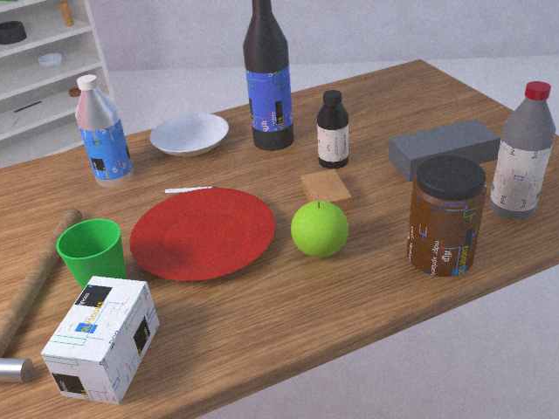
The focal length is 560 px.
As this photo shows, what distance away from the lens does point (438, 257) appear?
708 mm

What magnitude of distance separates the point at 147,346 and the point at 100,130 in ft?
1.278

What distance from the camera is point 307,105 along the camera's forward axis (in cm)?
115.4

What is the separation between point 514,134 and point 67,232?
0.605 meters

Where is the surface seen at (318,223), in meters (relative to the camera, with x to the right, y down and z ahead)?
(0.051, 0.018, 0.735)

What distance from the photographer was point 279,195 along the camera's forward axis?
90.5 centimetres

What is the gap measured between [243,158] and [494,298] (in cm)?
99.8

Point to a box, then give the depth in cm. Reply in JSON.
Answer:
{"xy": [327, 188], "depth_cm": 86.9}

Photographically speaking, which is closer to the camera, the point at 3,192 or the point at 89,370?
the point at 89,370

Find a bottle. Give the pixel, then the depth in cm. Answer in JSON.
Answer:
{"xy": [103, 134], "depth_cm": 90.2}

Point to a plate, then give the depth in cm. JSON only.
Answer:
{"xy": [202, 234], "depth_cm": 83.3}

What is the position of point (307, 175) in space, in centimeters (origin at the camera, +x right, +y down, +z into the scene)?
(4.4, -5.4, 90.2)

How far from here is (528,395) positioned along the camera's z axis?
1.368 metres

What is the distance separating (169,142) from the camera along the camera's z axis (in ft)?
3.471

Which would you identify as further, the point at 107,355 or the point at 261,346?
the point at 261,346

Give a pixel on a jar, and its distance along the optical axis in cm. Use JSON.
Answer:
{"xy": [445, 215], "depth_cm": 66.6}

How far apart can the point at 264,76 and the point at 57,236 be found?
413 millimetres

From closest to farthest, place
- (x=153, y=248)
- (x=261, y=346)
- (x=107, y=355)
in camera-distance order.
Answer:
(x=107, y=355), (x=261, y=346), (x=153, y=248)

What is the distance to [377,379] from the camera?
1.438 meters

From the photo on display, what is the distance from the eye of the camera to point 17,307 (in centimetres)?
71.1

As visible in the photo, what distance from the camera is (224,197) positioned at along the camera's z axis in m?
0.888
